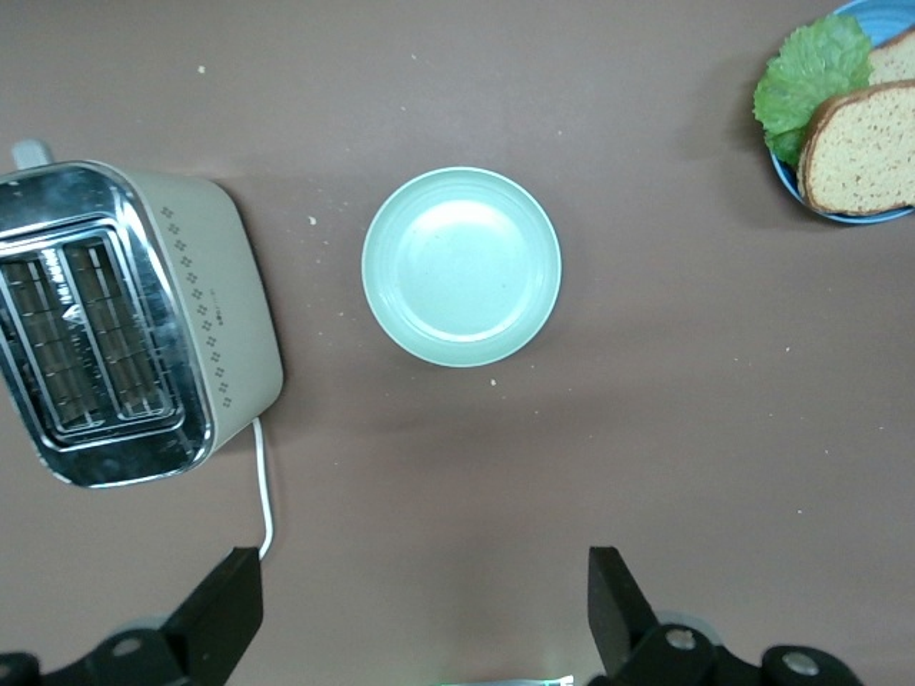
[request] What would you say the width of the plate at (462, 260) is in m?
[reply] Something like 0.199 meters.
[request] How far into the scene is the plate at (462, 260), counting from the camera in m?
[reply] 0.570 meters.
